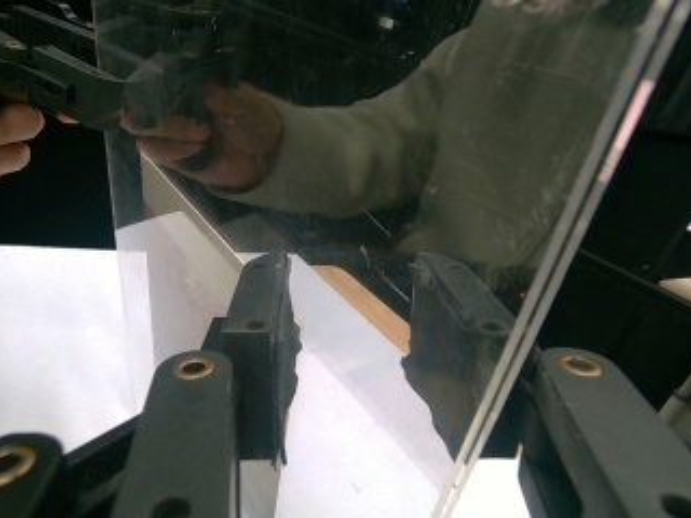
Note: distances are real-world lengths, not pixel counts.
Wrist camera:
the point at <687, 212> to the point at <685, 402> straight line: 580 mm
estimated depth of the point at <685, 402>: 1496 mm
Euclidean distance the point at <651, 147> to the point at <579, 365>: 1965 mm
